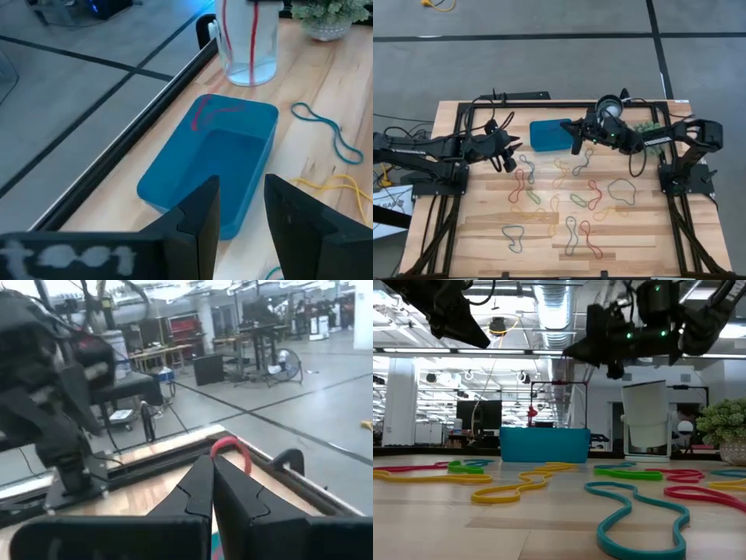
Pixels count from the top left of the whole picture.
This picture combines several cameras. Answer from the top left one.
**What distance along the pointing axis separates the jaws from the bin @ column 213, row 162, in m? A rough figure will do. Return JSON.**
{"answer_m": 0.25}

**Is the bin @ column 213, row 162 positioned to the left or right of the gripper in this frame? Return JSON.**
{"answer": "left"}

